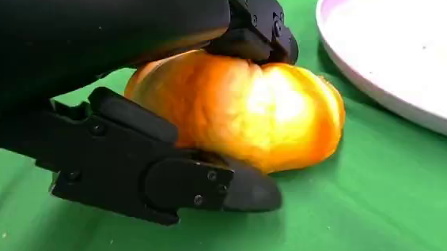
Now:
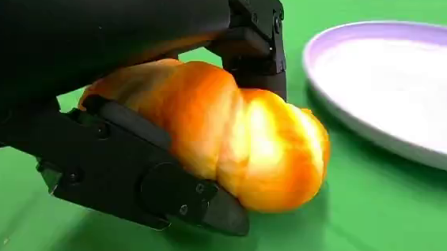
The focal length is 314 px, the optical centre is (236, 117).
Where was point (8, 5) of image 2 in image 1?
on the gripper
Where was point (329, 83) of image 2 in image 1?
[343, 43]
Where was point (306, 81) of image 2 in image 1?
[318, 42]
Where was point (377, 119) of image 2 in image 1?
[398, 86]
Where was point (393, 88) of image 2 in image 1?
[415, 46]
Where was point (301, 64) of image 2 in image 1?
[310, 21]
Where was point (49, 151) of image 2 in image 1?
on the gripper
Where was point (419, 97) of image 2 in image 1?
[445, 57]
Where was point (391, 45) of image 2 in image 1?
out of view
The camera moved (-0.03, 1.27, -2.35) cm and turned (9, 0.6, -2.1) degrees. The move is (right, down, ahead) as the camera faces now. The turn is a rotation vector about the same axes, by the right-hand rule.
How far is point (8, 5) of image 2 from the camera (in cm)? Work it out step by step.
In image 1: it moves with the camera, so can't triangulate
Depth ≈ 5.3 cm
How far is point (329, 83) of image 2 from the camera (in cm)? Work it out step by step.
In image 1: (343, 43)
Lens distortion: small
With the camera's turn undone = (343, 43) rotated by (-9, -0.6, 2.1) degrees = (339, 98)
Shift in y = 98 − 83 = 15 px
Pixels from centre = 98 − 117 = -19 px
Depth = (focal length × move down − pixels from centre × move ahead) ÷ shift = (314 × 1.27 − (-19) × (-2.35)) ÷ 15 = (398.78 − 44.65) ÷ 15 = 354.13 ÷ 15 = 23.6 cm
